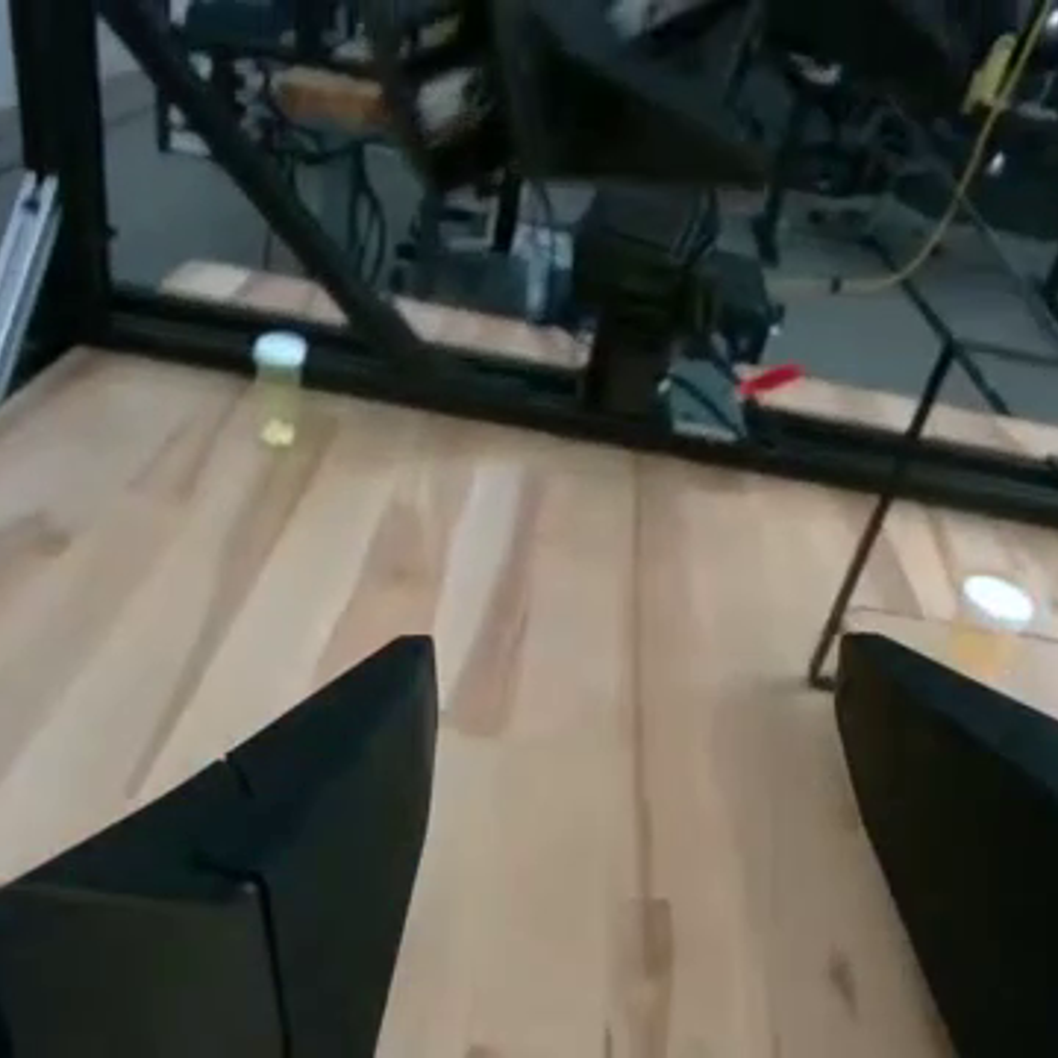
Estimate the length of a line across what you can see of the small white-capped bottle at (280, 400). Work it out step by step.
Actual span ≈ 6.6 cm
Edges: (280, 333), (280, 445)
Span in the image = 445 - 333 = 112 px
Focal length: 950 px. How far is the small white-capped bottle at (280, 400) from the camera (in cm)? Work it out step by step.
Depth = focal length × actual span / span in the image = 950 × 6.6 / 112 = 56.0 cm
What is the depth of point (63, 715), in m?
0.37
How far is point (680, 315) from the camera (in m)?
0.60
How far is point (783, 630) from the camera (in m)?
0.50
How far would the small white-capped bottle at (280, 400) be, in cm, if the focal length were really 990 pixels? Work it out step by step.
Depth = focal length × actual span / span in the image = 990 × 6.6 / 112 = 58.3 cm
